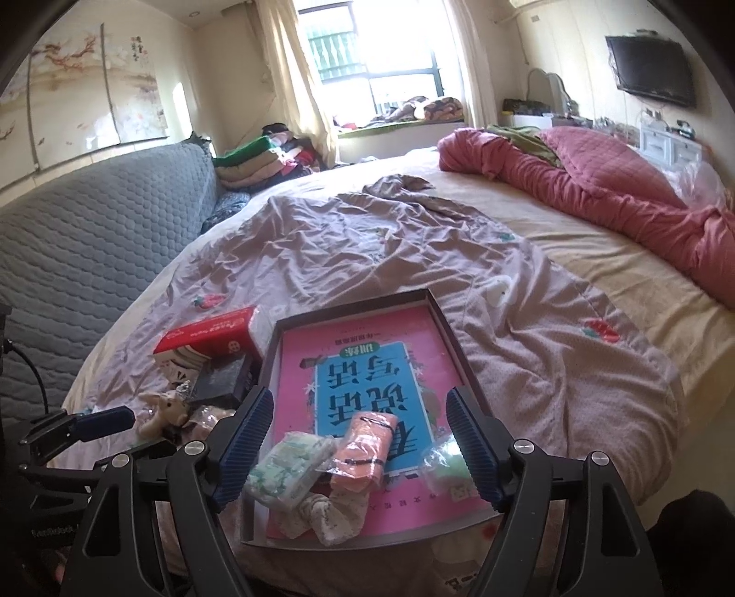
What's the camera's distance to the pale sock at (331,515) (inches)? 7.1 inches.
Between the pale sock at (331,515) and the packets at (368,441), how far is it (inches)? 2.8 inches.
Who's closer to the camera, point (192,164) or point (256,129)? Point (192,164).
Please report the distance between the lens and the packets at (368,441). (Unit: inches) 8.6 inches.
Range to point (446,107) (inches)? 91.1 inches.
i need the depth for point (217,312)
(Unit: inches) 21.2 inches.
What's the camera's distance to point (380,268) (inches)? 18.5 inches.
